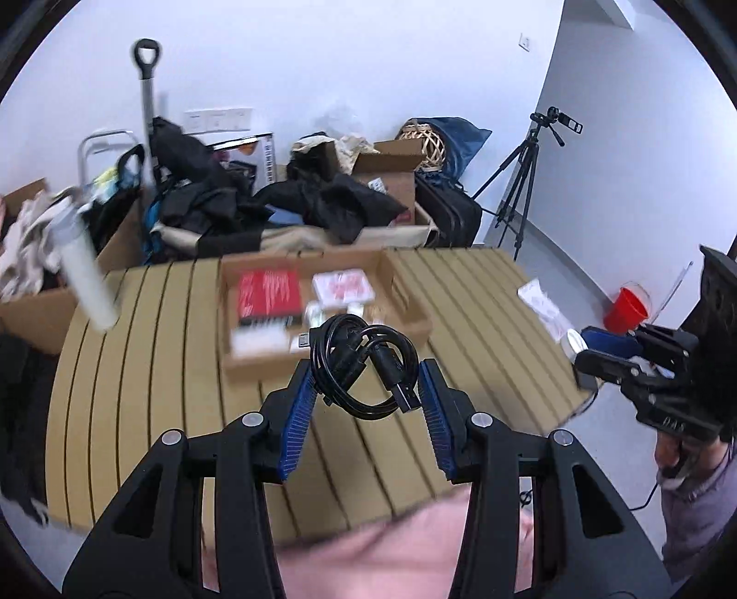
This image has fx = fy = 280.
How much extra depth does the spot at (552,254) have over the slatted wooden table seen at (152,392)?
Options: 115.9 inches | 73.5 inches

73.5 inches

How big is the depth gap between the spot at (441,89) and the spot at (274,403)?
Options: 32.1 inches | 57.1 inches | 101.4 inches

32.1 inches

how far away is the spot at (551,166) from the camera in this shot
Options: 76.8 inches | 53.0 inches | 111.2 inches

76.8 inches

Camera distance of the spot at (254,141)?
Options: 21.7 inches | 31.2 inches

31.2 inches

